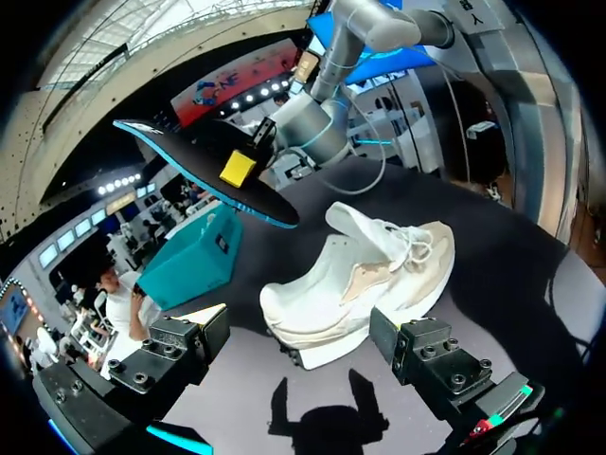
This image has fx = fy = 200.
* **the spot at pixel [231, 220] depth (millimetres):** 727
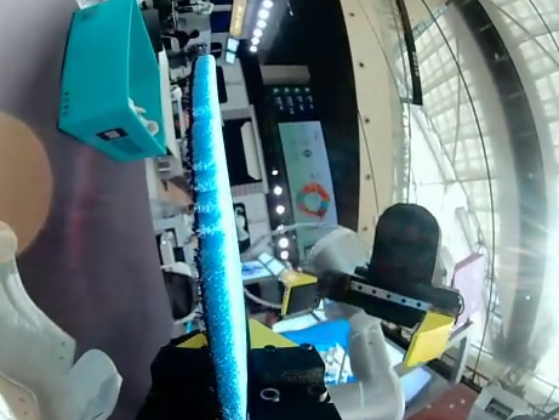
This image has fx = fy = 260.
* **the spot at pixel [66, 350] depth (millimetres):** 126
